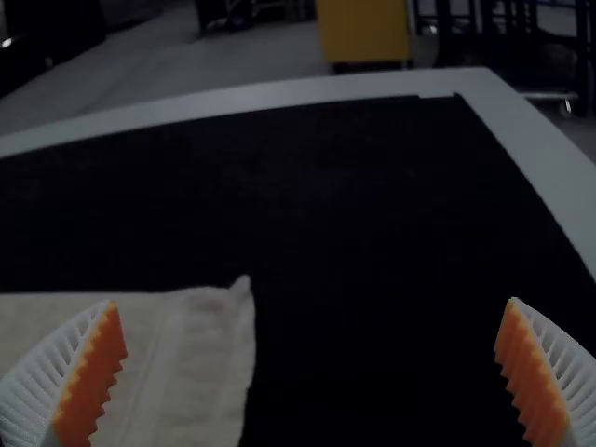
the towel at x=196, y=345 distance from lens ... 15 inches
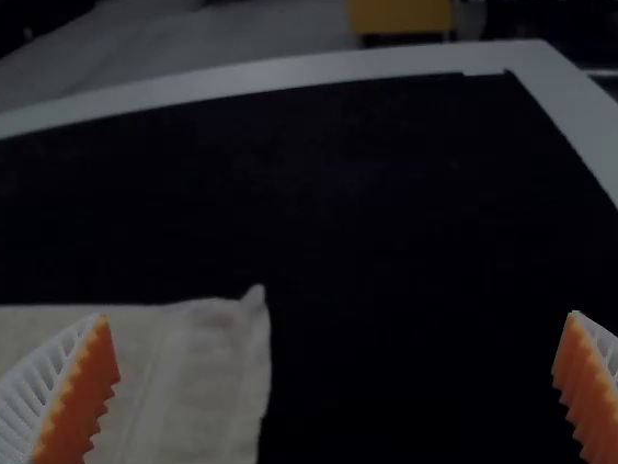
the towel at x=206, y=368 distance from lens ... 15 inches
